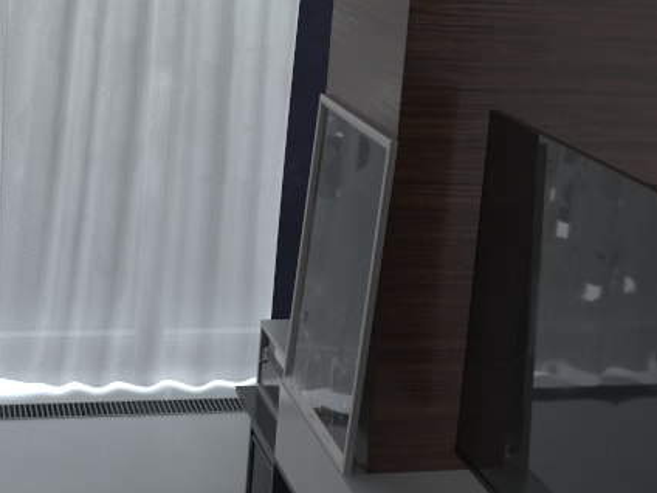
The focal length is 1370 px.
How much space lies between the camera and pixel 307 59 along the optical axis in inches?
170

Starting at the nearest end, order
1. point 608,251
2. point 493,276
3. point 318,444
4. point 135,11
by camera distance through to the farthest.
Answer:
point 608,251 → point 493,276 → point 318,444 → point 135,11

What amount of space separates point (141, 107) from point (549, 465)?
2193mm

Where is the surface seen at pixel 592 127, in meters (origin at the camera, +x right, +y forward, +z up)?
(0.54, 2.80, 0.24)

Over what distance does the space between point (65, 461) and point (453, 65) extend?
1883 mm

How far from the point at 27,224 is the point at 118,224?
283 millimetres

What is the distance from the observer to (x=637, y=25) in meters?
2.77

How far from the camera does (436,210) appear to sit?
109 inches

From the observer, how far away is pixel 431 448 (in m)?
2.91

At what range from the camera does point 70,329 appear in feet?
14.4

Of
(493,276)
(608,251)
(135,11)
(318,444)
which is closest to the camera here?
(608,251)

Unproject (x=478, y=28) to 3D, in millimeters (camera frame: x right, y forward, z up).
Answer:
(294, 2671, 428)

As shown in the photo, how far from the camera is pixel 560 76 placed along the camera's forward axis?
9.03 feet

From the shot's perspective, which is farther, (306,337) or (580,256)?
(306,337)

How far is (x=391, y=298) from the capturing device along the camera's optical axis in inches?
110

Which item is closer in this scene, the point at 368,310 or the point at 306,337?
the point at 368,310

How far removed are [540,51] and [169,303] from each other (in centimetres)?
207

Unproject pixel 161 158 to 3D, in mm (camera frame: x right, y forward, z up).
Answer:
(-526, 4303, 276)

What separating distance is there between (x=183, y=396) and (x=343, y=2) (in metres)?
1.86

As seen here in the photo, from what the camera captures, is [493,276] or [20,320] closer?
[493,276]

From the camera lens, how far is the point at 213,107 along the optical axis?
428 centimetres

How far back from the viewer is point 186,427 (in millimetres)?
4255

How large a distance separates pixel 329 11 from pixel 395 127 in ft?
5.58
